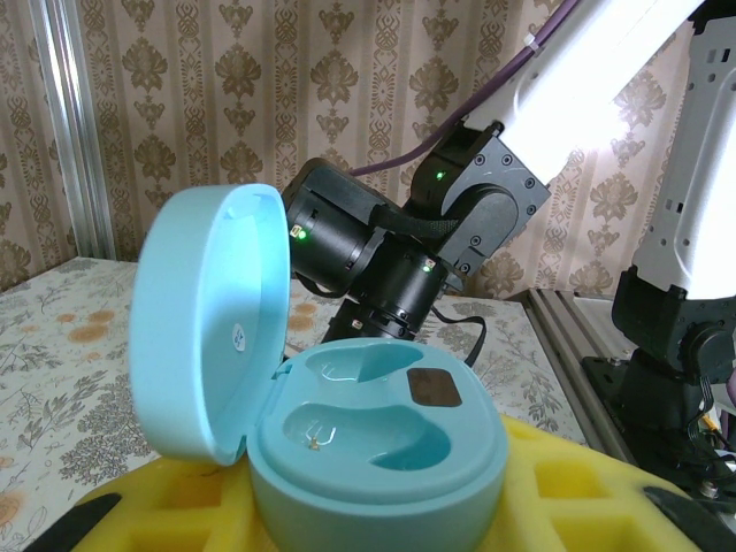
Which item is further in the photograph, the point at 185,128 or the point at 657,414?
the point at 185,128

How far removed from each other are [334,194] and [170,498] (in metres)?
0.22

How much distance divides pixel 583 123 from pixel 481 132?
0.06 m

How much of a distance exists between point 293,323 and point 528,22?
19.59 inches

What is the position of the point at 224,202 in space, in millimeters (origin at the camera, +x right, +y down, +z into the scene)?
(-21, -10, 62)

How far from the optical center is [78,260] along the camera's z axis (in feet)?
2.31

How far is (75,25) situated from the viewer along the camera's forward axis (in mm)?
638

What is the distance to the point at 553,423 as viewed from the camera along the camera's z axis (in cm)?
42.0

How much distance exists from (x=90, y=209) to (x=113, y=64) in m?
0.23

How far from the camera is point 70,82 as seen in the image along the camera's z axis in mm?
655

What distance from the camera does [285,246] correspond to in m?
0.10

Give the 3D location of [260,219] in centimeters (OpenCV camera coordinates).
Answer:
(-2.3, -1.2, 9.1)

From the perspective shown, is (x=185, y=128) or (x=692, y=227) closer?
(x=692, y=227)

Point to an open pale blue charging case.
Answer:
(380, 443)

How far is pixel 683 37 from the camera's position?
573 millimetres

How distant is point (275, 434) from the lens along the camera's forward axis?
6.3 centimetres

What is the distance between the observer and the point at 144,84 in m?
0.66

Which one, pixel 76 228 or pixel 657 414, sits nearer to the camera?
pixel 657 414
